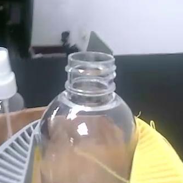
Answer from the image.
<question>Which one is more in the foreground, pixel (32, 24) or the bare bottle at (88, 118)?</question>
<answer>the bare bottle at (88, 118)</answer>
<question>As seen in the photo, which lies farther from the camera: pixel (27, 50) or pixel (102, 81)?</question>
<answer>pixel (27, 50)</answer>
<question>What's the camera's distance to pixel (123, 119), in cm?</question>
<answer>10.8 centimetres</answer>
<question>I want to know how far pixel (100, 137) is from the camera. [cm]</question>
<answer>10.2 centimetres</answer>
